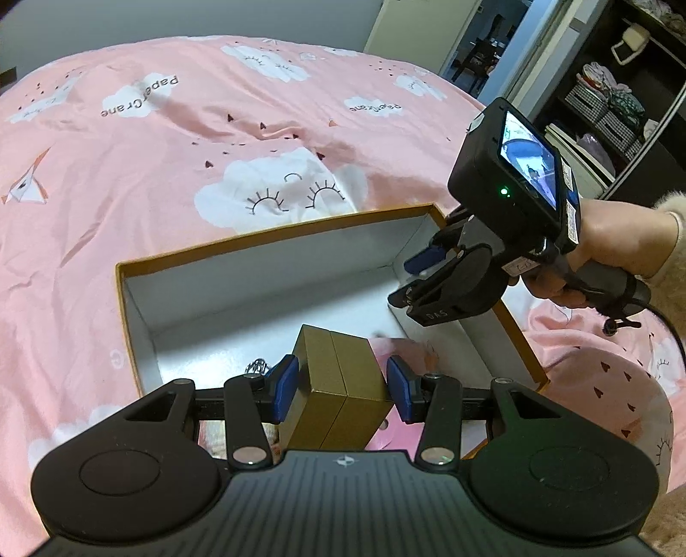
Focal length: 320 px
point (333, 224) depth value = 261 millimeters
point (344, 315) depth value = 336 millimeters
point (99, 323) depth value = 224 millimeters
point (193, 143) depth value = 394 millimeters
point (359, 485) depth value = 51 millimeters
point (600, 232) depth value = 140 millimeters
